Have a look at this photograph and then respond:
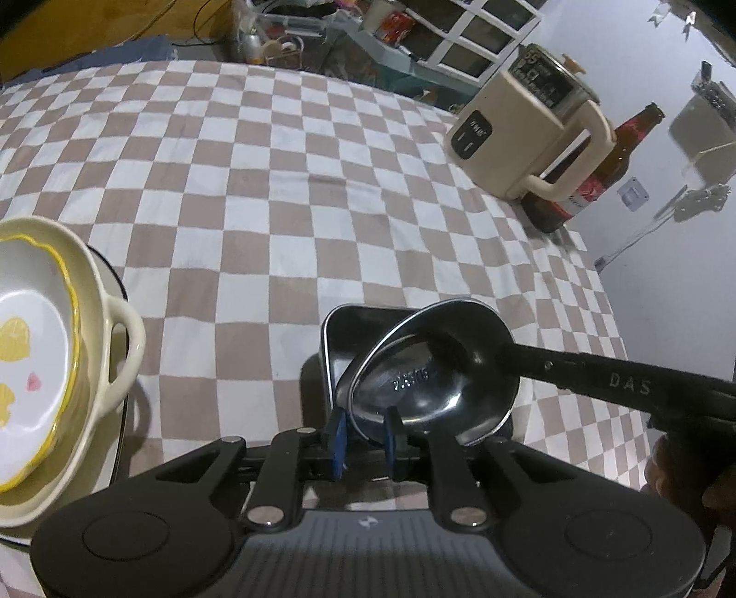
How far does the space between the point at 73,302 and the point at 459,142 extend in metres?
0.462

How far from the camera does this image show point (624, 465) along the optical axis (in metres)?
0.351

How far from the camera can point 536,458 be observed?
8.0cm

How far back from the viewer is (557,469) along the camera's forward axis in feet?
0.241

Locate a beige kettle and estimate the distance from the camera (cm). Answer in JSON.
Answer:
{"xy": [520, 132], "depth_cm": 34.2}

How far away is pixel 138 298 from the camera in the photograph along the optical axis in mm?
199

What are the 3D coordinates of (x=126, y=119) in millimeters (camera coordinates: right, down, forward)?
(-257, -233, 244)

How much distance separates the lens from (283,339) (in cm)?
23.5

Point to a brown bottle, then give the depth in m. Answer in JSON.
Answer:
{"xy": [603, 166], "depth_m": 0.329}

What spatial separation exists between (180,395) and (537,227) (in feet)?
1.614

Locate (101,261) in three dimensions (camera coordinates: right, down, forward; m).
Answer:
(-0.160, -0.046, 0.159)

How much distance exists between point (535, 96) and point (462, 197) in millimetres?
168

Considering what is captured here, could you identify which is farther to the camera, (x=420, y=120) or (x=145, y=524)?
(x=420, y=120)

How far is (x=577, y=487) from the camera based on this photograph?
6.2 centimetres

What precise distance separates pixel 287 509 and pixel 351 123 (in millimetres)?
434

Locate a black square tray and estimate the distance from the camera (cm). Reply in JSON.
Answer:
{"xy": [363, 323], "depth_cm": 20.5}

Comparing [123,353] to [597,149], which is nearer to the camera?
[123,353]

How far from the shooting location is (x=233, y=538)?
53 millimetres

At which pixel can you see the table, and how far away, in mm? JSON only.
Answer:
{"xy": [284, 192], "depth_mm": 286}

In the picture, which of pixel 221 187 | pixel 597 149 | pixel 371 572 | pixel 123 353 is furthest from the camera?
pixel 597 149

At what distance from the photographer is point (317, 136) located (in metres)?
0.335
